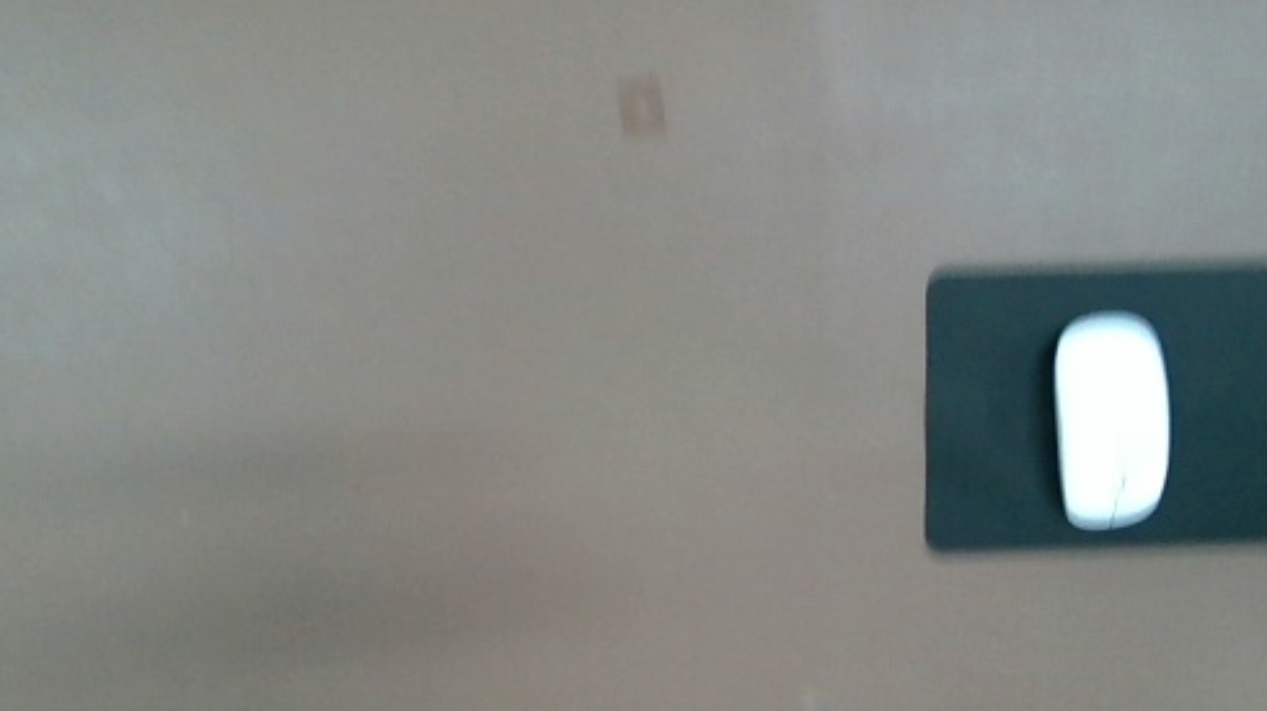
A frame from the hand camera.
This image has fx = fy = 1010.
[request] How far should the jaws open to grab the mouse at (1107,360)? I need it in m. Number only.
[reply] 0.061
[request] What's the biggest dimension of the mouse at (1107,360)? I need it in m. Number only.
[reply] 0.119
